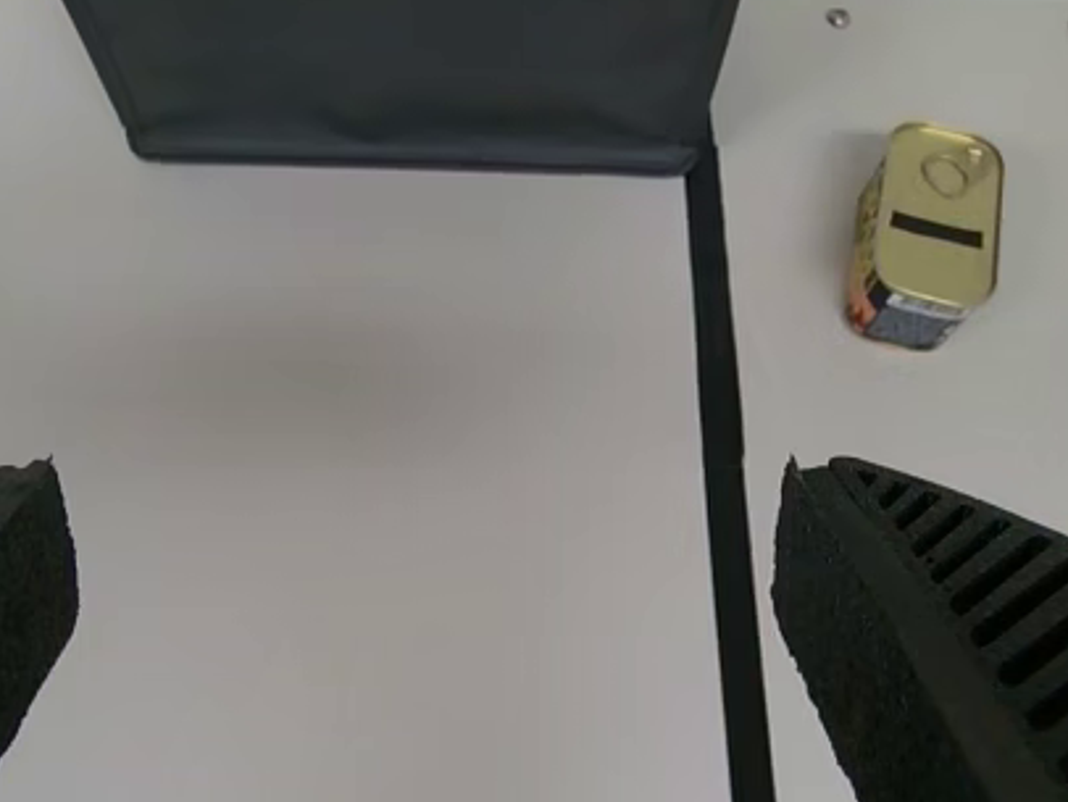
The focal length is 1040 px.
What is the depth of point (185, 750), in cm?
41.6
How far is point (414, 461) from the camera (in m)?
0.471
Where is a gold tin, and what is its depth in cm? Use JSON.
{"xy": [927, 230], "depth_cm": 47.4}
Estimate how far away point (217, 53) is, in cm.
47.6
